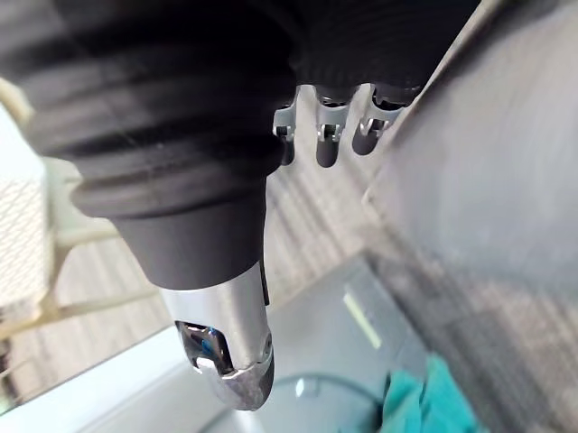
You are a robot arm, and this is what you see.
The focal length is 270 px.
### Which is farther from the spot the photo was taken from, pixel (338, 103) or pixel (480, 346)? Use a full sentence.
Of the pair pixel (338, 103) and pixel (480, 346), the one farther out is pixel (480, 346).

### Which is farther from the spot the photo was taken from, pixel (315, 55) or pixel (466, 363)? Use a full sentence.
Of the pair pixel (315, 55) and pixel (466, 363), the one farther out is pixel (466, 363).

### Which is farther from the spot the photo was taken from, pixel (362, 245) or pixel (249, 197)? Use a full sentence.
Of the pair pixel (362, 245) and pixel (249, 197), the one farther out is pixel (362, 245).

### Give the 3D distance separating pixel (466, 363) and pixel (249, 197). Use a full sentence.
The direct distance between pixel (466, 363) and pixel (249, 197) works out to 627 mm.

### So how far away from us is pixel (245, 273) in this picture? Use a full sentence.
The picture puts pixel (245, 273) at a depth of 68 mm.

